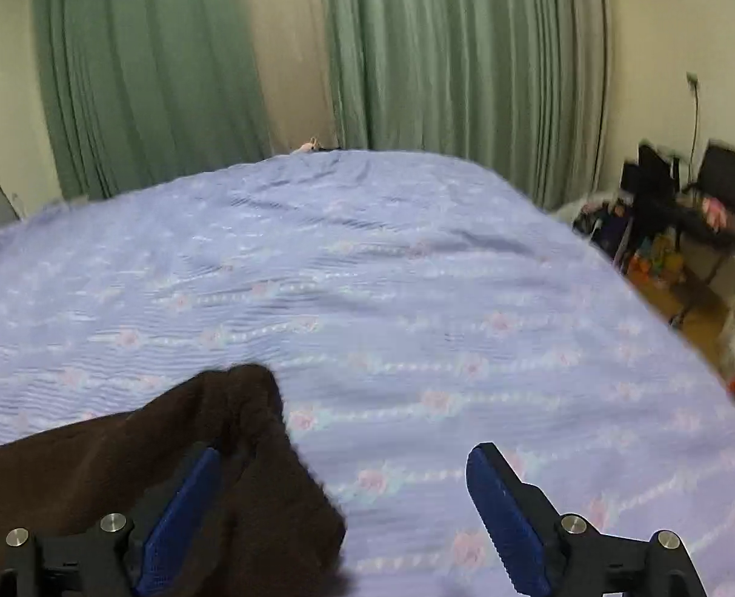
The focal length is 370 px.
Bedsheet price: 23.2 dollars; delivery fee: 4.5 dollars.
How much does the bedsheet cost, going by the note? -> The bedsheet costs 23.2 dollars.
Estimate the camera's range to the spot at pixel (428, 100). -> That's 5 feet.
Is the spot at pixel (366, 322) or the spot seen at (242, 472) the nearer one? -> Looks like the spot seen at (242, 472).
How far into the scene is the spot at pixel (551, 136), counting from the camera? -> Maybe 6 feet.
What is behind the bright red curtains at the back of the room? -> The curtains are green, not red.
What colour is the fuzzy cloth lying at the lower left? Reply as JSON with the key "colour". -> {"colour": "dark brown"}
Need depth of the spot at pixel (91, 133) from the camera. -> That's 5 feet.
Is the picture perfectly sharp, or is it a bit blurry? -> A bit blurry
